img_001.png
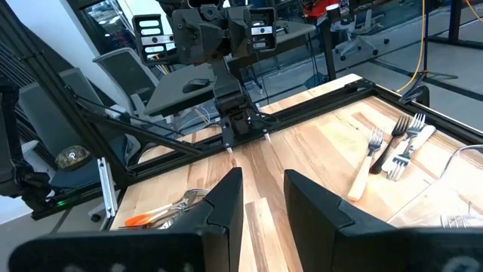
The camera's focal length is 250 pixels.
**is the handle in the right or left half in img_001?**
right

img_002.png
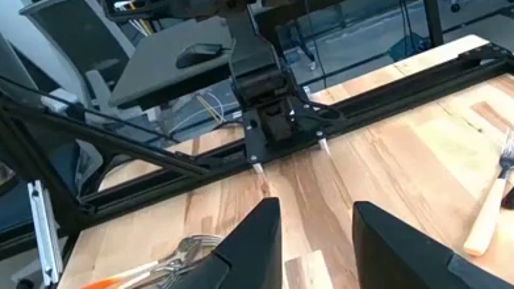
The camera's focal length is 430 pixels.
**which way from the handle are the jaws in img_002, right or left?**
left

